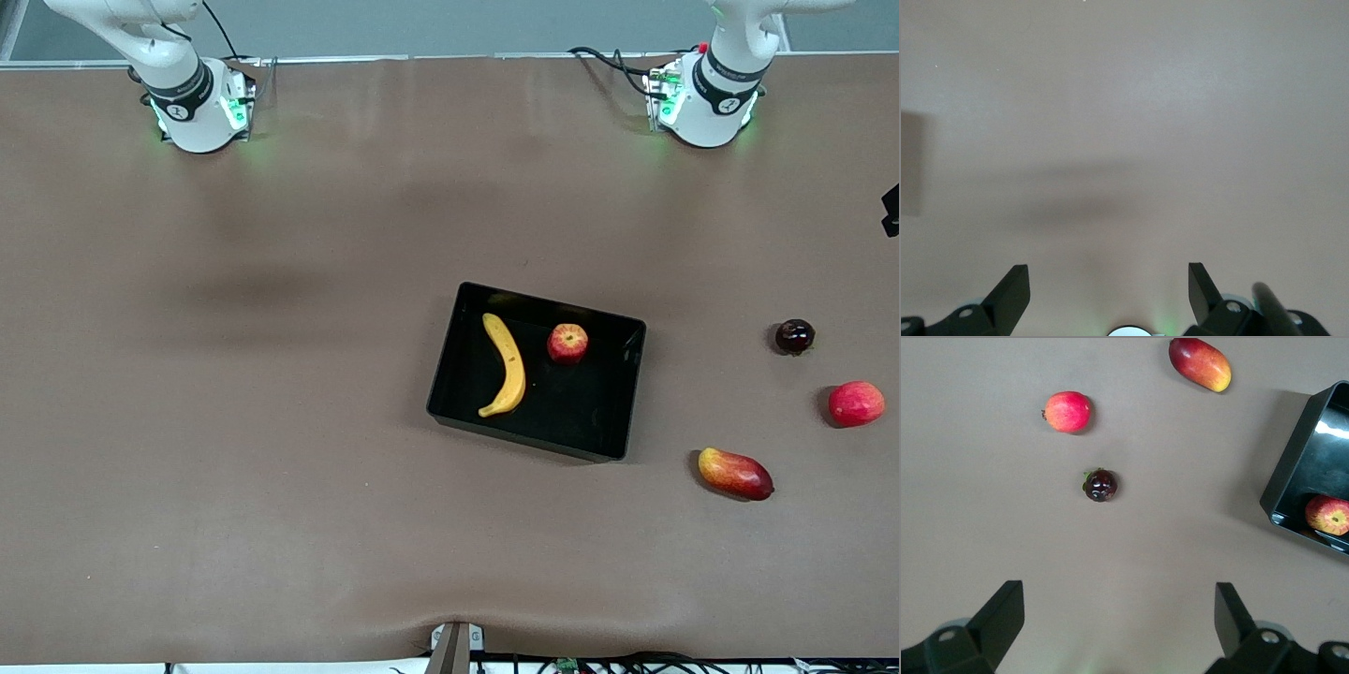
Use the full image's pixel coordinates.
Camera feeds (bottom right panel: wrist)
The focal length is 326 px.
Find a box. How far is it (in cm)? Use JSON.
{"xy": [1293, 463], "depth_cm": 52.4}
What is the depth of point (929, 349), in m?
0.628
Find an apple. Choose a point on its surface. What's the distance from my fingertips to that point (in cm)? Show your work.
Where the fingertips would meet: pixel (1118, 599), depth ~ 16.4 cm
Apple: pixel (1331, 516), depth ~ 54.0 cm
Ahead = object depth - fingertip depth = 54.0 - 16.4 = 37.6 cm
Right of the fingertips ~ 33.2 cm
Down from the fingertips ~ 0.5 cm
Distance = sqrt(ahead**2 + right**2 + down**2) = sqrt(37.6**2 + 33.2**2 + 0.5**2) = 50.2 cm
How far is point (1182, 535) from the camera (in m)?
0.637
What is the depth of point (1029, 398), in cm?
62.4
